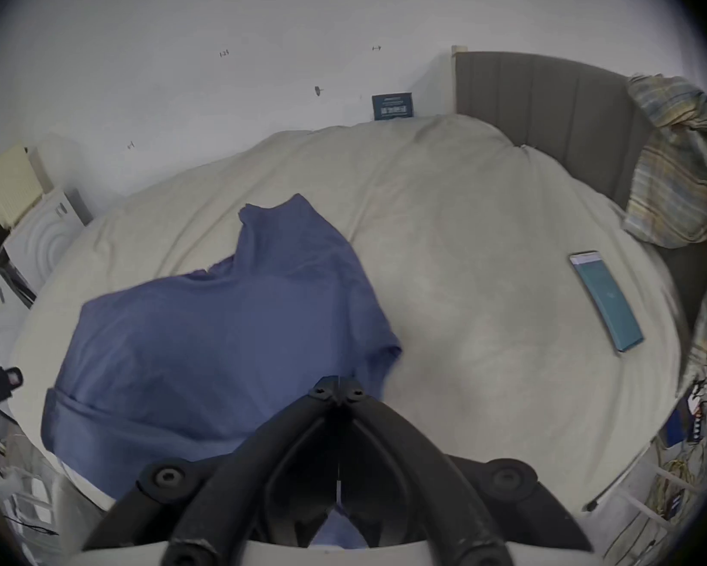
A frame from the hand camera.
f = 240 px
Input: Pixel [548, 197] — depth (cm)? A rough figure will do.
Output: 35 cm
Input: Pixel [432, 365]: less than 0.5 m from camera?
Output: Yes
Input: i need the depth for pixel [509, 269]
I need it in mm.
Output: 279 mm
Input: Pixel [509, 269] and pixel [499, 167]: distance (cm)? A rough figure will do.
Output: 31 cm
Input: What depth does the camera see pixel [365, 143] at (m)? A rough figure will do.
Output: 0.64 m
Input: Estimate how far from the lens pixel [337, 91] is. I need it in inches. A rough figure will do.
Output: 32 in
